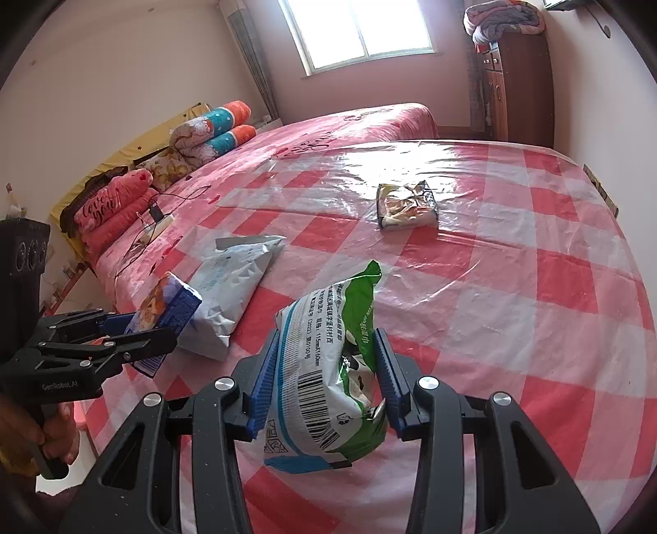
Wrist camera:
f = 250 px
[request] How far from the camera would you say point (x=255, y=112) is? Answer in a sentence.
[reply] It's 2536 mm away.
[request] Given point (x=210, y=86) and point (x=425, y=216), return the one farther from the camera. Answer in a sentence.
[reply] I think point (x=210, y=86).
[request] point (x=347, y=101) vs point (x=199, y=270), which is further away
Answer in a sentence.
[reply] That would be point (x=347, y=101).
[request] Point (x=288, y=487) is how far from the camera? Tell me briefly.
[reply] Close to 99 mm.
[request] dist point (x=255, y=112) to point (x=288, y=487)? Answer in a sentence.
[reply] I get 3311 mm.
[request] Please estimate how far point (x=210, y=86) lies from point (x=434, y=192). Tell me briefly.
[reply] Around 3048 mm, point to point.
